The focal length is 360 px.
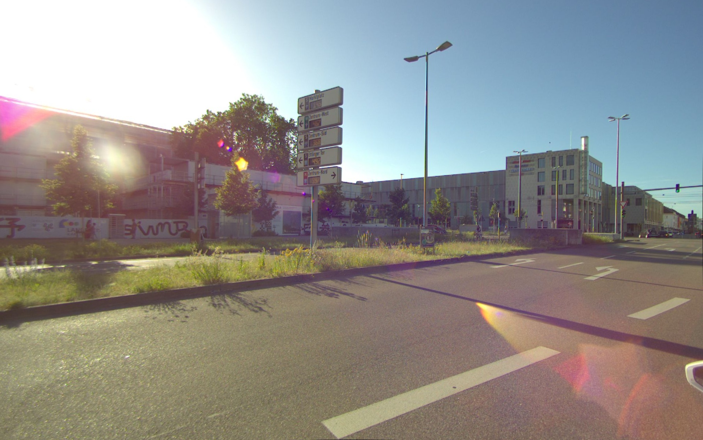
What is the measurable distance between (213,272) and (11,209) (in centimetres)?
4676

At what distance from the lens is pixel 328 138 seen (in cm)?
1086

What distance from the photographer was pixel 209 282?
23.2ft

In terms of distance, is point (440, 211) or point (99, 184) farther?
point (440, 211)

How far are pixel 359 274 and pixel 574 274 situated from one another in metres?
6.13

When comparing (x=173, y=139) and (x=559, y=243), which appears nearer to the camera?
(x=559, y=243)

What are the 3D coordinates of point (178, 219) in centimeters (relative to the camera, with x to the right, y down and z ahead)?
(-1992, -34, 4091)

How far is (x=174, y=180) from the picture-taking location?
41389 millimetres

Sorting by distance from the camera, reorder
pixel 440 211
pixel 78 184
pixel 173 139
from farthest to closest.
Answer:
pixel 173 139, pixel 440 211, pixel 78 184

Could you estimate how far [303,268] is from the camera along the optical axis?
923cm

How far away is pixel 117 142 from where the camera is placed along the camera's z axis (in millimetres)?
70201

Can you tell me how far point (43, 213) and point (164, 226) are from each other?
14.3 meters

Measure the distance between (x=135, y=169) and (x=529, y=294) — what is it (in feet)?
266

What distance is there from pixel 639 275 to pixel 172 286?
40.2 feet

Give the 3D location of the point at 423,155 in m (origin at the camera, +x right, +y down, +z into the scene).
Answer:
(3.04, -2.81, 15.76)

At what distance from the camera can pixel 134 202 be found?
5855cm

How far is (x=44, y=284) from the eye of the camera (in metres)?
6.88

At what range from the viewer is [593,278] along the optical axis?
9600mm

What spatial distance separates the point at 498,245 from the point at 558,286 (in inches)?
383

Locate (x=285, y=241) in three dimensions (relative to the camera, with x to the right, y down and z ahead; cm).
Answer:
(-461, 118, 2408)

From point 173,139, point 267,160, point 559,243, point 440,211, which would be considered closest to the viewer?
point 559,243

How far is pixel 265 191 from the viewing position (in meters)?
46.2

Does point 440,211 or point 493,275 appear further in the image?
point 440,211
